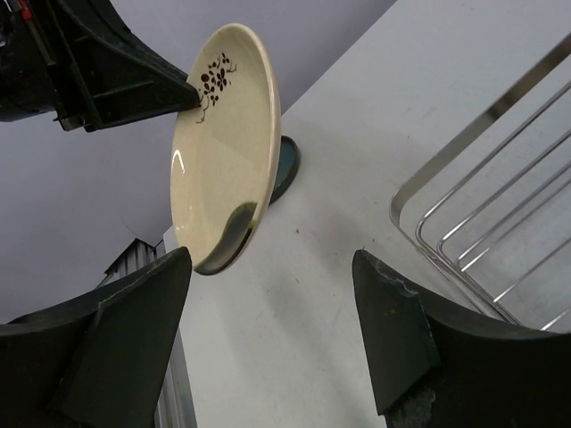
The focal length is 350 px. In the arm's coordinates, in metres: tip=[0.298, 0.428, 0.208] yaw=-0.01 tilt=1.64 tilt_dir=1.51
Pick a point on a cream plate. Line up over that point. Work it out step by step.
Cream plate: pixel (227, 138)
Spot straight below the gripper: (422, 382)
Offset right in the picture ~ -0.035 m
Offset up in the picture ~ 0.113 m
Picture right, in the arm's axes = (cos(yaw), sin(yaw)) = (cos(-0.01), sin(-0.01)) = (1.000, -0.010)
Picture up, in the arm's axes = (-sin(yaw), cos(yaw)) = (0.010, 1.000)
Move = offset right * picture right + offset up * picture up = -0.035 * (1.000, -0.010) + 0.113 * (0.010, 1.000) = (-0.034, 0.113) m
Target = tip + move = (0.298, 0.428) + (-0.034, 0.113) = (0.264, 0.541) m
Distance to move = sqrt((-0.034)**2 + 0.113**2) = 0.118 m
Lined up to begin with (within 0.02 m)? 0.118 >= 0.02, so no
